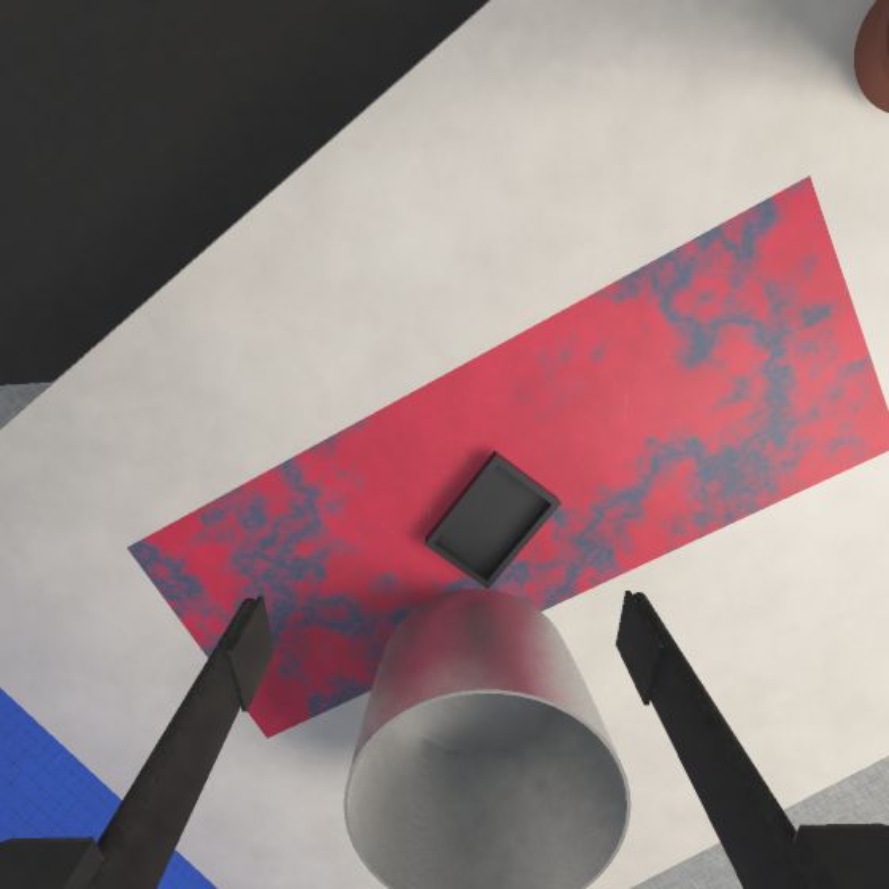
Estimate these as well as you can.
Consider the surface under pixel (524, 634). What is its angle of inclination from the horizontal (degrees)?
87
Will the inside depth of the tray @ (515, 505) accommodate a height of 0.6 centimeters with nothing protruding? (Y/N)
Y.
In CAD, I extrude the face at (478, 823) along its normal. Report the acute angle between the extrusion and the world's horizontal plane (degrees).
3
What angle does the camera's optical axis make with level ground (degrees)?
78
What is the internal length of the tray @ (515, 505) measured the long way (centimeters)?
9.1
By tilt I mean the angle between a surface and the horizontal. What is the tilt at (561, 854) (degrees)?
89
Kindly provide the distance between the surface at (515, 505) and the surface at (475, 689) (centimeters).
15.4
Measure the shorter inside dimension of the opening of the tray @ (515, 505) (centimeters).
5.9
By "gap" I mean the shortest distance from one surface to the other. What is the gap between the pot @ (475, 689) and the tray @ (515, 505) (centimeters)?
0.9
